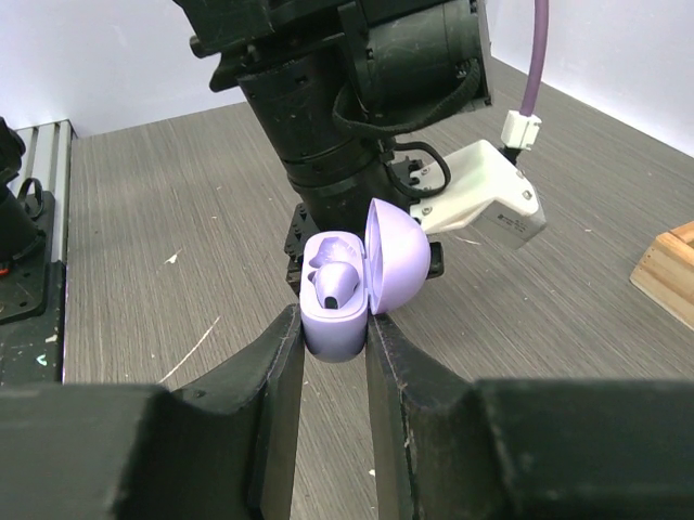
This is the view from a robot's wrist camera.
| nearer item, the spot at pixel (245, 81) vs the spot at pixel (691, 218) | The spot at pixel (245, 81). |
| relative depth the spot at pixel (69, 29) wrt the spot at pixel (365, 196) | 34 centimetres. |
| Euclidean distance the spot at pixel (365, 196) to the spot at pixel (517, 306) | 20 centimetres. |
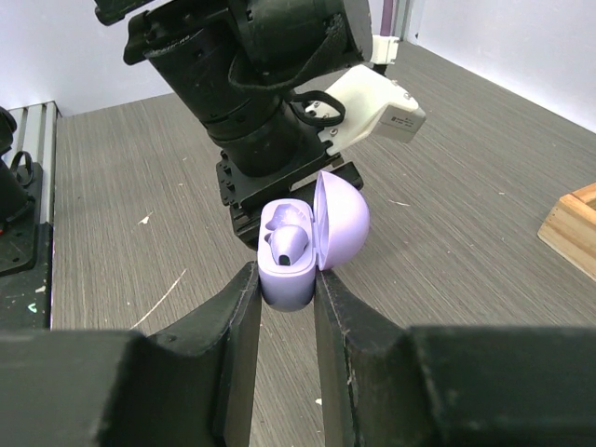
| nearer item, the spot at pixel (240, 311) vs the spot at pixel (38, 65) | The spot at pixel (240, 311). |
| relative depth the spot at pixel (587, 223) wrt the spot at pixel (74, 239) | -8 centimetres. |
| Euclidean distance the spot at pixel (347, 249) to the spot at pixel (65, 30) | 68 centimetres. |
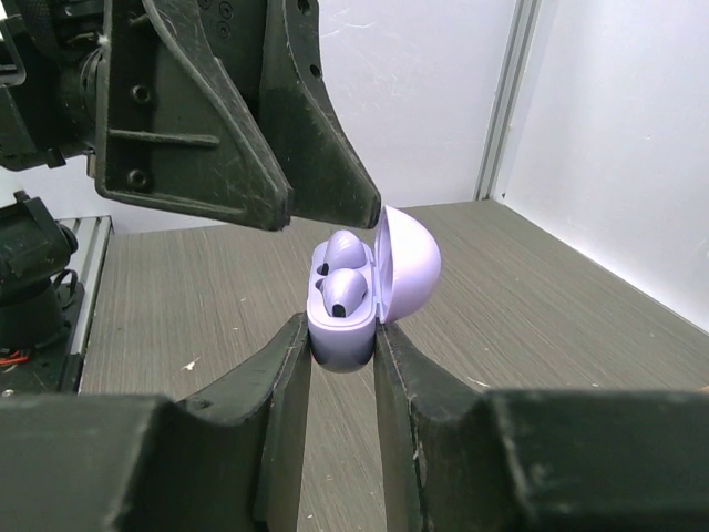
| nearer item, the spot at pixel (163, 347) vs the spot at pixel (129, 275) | The spot at pixel (163, 347). |
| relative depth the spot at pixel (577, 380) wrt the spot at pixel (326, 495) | 12 centimetres. |
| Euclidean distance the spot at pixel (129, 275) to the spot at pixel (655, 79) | 76 centimetres. |
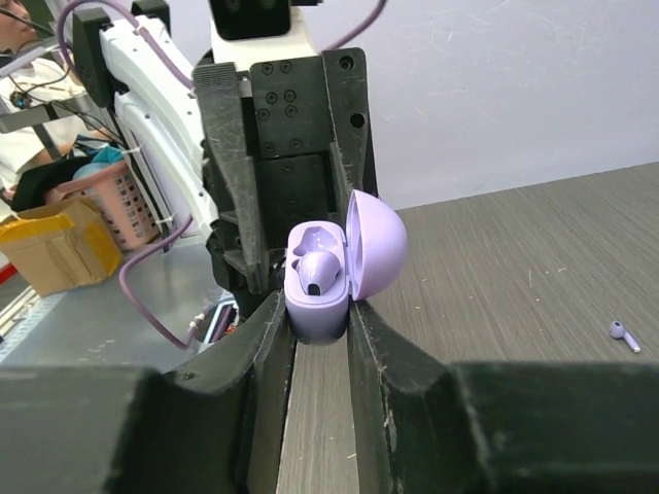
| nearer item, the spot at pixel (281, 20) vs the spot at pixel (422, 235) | The spot at pixel (281, 20). |
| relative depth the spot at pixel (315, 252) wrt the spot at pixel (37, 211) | -58 centimetres. |
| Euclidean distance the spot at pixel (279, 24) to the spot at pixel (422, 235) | 47 centimetres. |
